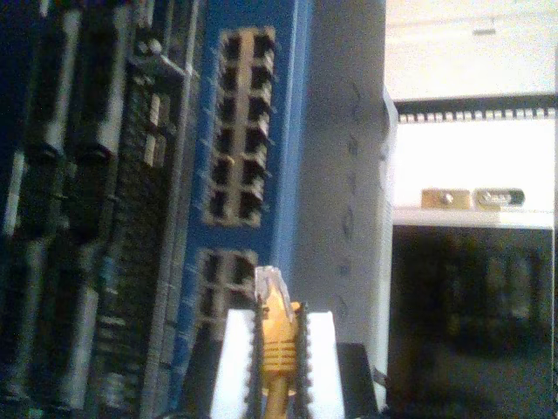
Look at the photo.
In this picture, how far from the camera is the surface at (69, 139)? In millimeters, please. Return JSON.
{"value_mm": 227}
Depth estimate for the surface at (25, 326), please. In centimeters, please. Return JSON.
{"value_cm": 22.8}
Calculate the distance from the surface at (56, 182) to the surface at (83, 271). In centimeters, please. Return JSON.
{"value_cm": 4.0}
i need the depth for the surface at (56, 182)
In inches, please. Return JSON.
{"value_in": 9.1}
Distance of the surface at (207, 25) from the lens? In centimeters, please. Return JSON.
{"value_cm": 23.3}
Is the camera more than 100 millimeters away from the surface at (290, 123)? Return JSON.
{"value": true}
